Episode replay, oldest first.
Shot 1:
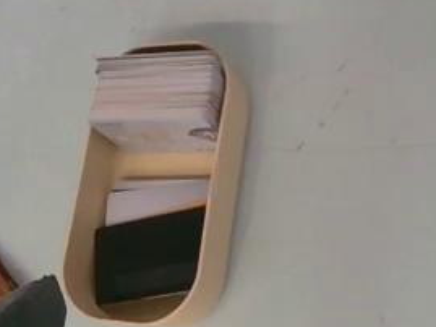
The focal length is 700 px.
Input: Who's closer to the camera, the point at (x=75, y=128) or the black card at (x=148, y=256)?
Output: The black card at (x=148, y=256).
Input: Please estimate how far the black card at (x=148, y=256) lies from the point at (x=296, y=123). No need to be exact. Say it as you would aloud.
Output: Thirteen centimetres.
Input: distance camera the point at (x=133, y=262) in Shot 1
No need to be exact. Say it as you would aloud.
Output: Forty-six centimetres.
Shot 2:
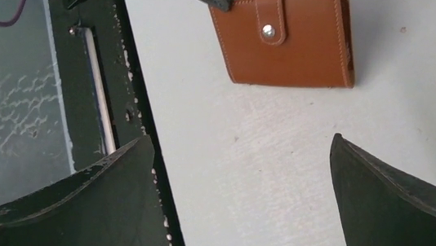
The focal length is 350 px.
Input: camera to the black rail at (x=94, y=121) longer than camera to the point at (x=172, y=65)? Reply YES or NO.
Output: YES.
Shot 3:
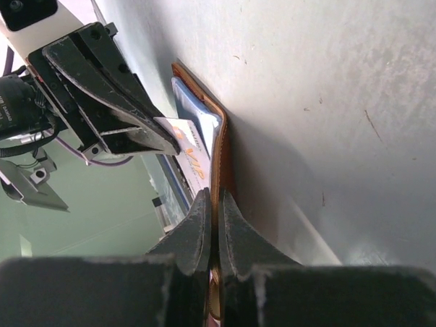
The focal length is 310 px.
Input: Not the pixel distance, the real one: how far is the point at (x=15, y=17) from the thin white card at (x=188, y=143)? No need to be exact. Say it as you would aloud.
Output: Fifteen centimetres.
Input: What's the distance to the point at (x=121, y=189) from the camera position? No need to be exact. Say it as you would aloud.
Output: One hundred sixty-five centimetres.
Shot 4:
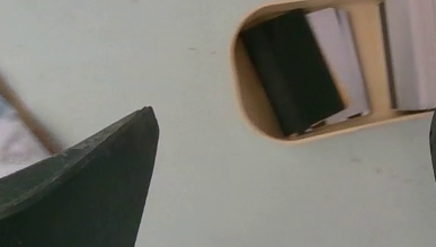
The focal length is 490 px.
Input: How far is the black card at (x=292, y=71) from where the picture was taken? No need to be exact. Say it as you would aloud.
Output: Thirty-six centimetres.
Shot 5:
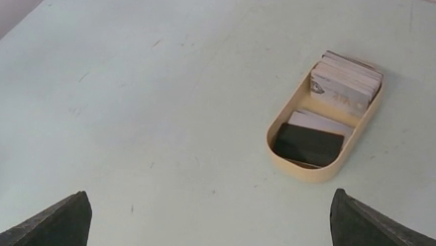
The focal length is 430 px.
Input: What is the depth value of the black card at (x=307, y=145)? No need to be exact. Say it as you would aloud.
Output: Fifty-seven centimetres.
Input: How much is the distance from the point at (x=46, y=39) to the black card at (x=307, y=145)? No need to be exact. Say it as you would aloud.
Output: Fifty-six centimetres.
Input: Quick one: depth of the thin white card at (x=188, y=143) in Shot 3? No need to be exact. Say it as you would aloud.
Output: Twenty-two centimetres.
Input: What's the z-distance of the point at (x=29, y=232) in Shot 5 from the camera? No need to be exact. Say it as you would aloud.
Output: Ten centimetres.
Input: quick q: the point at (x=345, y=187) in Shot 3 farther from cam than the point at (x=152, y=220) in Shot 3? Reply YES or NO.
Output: NO.
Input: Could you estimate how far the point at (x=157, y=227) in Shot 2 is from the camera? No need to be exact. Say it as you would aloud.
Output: Thirty-six centimetres.
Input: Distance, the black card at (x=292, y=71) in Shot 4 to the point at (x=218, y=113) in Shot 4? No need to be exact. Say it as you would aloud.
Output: Seven centimetres.
